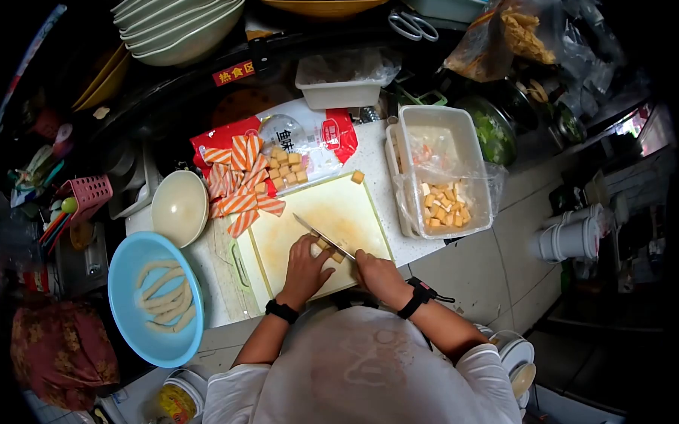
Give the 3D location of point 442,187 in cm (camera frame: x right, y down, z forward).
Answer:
(24.3, -6.1, 50.7)

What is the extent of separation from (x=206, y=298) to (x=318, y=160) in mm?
474

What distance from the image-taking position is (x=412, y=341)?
11.30 inches

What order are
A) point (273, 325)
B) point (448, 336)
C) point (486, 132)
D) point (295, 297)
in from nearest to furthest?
point (448, 336), point (273, 325), point (295, 297), point (486, 132)

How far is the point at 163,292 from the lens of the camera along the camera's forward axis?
0.47 m

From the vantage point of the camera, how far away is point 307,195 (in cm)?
56.3

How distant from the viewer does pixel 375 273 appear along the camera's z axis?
418 millimetres

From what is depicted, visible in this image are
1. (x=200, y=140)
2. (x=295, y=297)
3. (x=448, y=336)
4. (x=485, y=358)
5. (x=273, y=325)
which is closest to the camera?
(x=485, y=358)

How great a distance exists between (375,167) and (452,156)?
0.678 feet

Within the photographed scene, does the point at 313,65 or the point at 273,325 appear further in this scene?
the point at 313,65

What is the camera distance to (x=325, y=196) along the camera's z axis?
1.857 feet

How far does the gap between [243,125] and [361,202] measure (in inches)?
13.62

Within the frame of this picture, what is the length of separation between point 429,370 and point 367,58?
2.072 feet

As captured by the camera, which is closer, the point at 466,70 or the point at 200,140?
the point at 466,70

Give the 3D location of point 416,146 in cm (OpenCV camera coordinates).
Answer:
(18.3, -15.5, 51.2)

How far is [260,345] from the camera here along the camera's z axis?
1.176 ft

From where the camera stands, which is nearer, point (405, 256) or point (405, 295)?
point (405, 295)

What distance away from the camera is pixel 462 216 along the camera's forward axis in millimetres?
504

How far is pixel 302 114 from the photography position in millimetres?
535

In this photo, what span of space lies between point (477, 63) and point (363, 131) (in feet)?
1.23

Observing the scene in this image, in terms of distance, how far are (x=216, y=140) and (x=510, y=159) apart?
94.4 cm

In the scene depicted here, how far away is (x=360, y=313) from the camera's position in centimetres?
41.8

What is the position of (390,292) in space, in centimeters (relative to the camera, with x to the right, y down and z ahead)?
(9.5, 14.7, 40.2)
